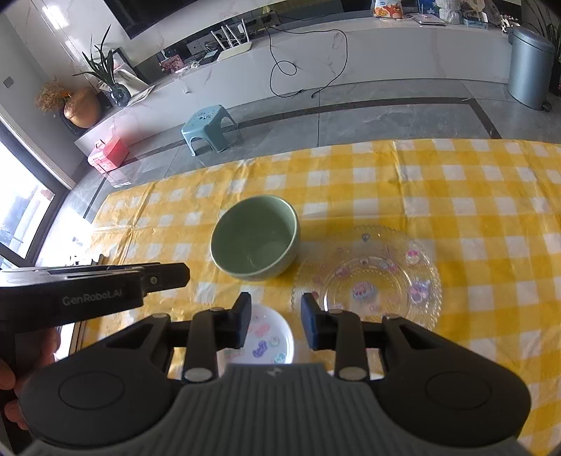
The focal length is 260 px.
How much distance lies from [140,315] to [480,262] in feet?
1.45

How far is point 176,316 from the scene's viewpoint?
1.030 feet

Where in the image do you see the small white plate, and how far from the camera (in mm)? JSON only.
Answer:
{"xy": [267, 342], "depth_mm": 256}

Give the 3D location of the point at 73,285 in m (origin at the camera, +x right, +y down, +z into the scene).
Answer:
(-0.090, 0.022, 0.090)

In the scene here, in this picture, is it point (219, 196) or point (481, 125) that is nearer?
point (219, 196)

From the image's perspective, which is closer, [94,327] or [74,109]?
[94,327]

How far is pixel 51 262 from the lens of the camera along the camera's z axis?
1488mm

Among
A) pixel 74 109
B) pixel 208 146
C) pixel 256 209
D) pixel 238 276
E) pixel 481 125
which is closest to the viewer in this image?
pixel 238 276

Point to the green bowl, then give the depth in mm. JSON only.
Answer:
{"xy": [255, 239], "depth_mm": 312}

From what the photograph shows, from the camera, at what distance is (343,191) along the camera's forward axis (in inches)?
12.84

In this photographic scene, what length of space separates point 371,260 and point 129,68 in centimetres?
192.4

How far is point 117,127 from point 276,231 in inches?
74.16

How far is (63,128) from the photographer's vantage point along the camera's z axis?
163.3 centimetres

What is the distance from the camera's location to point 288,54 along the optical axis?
3.514 ft

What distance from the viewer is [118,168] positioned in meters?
1.62

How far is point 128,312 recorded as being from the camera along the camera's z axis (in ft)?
1.13

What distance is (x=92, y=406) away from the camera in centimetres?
3.7

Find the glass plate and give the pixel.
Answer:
(372,281)

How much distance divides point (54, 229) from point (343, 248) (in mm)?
2454

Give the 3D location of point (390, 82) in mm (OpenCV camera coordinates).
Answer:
(581, -784, 1079)
